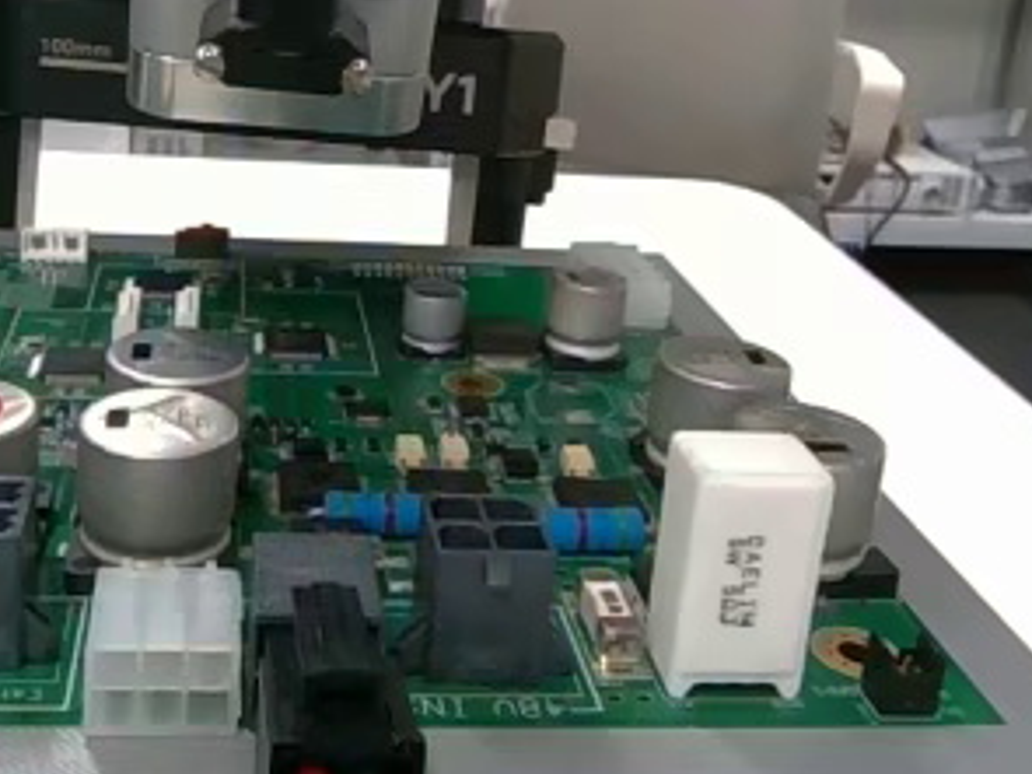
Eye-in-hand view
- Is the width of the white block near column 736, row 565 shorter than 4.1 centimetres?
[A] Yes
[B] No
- [A] Yes
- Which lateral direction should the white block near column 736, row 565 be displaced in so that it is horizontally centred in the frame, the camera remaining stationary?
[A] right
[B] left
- [B] left
